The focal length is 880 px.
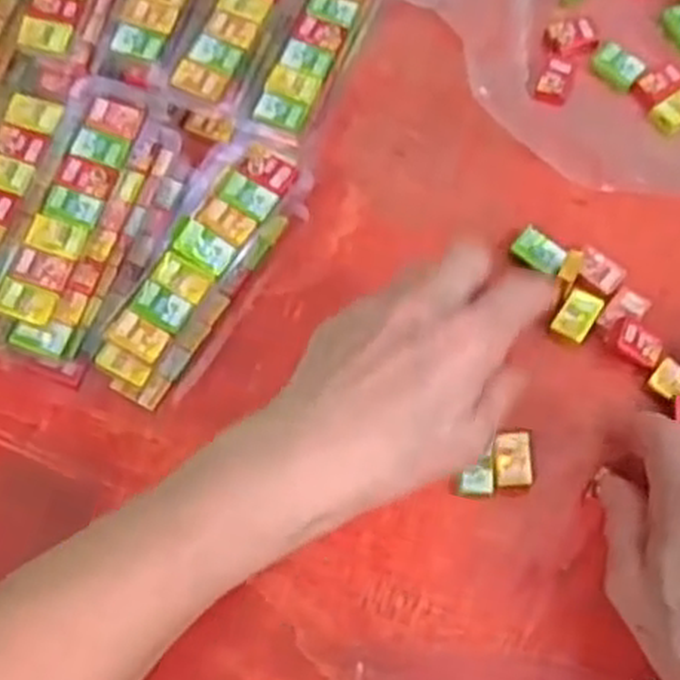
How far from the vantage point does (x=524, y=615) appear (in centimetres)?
38.2

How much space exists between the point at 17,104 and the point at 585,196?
0.943 ft

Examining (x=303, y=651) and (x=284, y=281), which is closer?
(x=303, y=651)

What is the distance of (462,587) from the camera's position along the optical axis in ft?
1.267

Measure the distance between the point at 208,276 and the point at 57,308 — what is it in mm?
70

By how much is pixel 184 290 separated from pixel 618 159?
0.237m

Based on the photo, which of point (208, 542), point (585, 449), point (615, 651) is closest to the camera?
point (208, 542)

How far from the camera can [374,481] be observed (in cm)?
31.1

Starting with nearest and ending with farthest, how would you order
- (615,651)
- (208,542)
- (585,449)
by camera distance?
(208,542)
(615,651)
(585,449)

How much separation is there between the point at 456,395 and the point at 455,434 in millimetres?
14

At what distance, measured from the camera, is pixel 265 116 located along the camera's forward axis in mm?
458

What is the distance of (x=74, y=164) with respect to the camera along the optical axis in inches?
17.18

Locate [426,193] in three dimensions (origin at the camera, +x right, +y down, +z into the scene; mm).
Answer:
(45, -74, 471)

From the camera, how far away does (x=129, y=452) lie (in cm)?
41.2

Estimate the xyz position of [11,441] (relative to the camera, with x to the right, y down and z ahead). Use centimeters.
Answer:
(-15.6, 4.9, 41.5)

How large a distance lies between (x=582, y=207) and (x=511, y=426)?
0.130 metres

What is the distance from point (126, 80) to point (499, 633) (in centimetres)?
33.0

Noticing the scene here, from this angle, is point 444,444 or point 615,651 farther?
point 615,651

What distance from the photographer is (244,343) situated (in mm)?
433

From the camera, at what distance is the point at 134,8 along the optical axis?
0.476 meters

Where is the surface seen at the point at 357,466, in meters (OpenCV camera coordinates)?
(0.006, 0.045, 0.309)

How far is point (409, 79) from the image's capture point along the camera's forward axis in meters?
0.500

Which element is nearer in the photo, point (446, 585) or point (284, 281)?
point (446, 585)
